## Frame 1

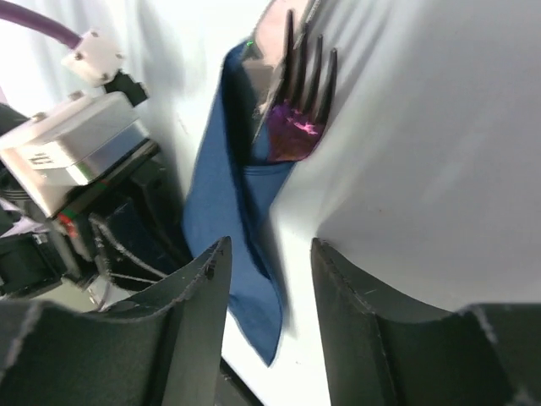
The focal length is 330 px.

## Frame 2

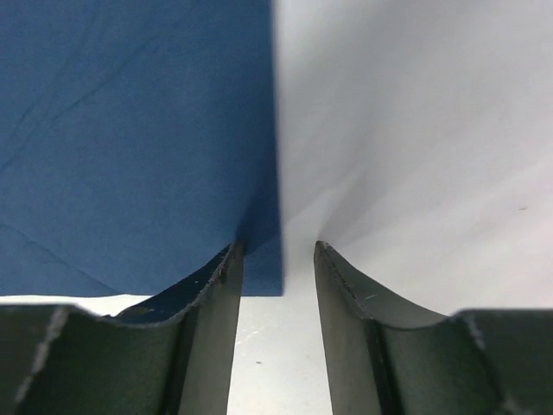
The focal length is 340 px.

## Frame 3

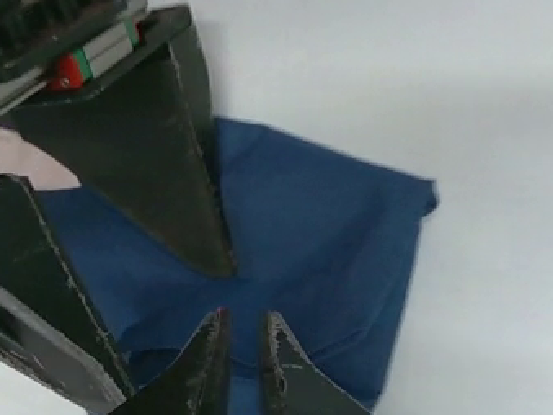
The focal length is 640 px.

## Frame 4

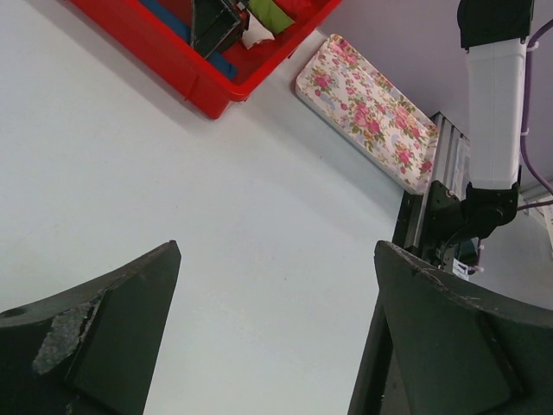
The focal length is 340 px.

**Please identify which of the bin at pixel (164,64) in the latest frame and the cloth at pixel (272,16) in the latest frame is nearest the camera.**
The bin.

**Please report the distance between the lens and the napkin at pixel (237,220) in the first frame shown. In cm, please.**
~16.8 cm.

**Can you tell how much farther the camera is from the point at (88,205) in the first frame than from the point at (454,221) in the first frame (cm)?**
~8.0 cm.

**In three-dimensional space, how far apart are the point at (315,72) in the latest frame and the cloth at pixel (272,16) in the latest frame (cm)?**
~11.5 cm.

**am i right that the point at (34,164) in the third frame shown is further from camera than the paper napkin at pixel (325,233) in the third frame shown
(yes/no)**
Yes.

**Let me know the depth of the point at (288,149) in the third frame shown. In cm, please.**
~20.6 cm.

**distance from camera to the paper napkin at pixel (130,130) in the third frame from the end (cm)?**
~13.3 cm.

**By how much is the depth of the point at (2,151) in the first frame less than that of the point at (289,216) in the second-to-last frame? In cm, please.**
5.7 cm.

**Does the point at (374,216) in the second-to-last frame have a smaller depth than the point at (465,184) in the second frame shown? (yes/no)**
No.

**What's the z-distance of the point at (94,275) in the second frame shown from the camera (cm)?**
~17.1 cm.

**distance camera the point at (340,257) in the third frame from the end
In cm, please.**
~12.2 cm.

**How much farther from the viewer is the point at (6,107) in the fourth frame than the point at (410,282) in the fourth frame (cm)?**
~21.5 cm.

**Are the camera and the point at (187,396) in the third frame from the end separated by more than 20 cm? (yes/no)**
No.

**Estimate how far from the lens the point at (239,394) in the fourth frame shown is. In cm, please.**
~33.0 cm.

